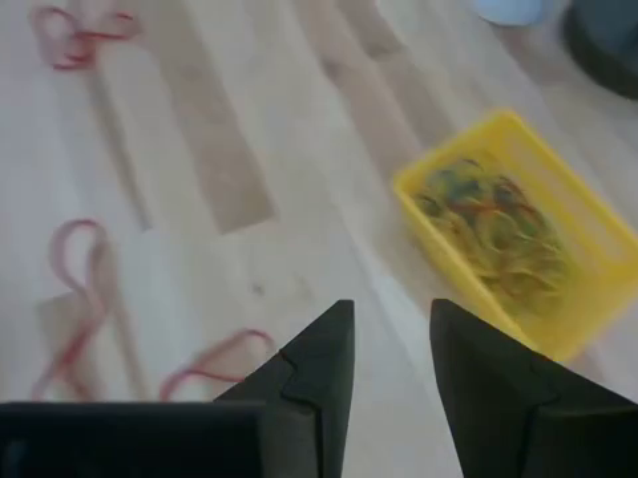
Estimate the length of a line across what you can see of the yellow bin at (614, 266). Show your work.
Physical size ≈ 15.5 cm
Edge pixels: (438, 149), (605, 326)
Size in pixels = √((605 − 438)² + (326 − 149)²) = 243 px
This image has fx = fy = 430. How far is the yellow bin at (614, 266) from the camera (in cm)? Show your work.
Distance = focal length × physical size ÷ size in pixels = 430 × 15.5 ÷ 243 = 27.4 cm
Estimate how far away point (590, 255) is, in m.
0.317
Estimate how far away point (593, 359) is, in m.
0.314
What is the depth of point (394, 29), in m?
0.413
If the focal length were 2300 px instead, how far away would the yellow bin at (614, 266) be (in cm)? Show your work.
Distance = focal length × physical size ÷ size in pixels = 2300 × 15.5 ÷ 243 = 146.7 cm
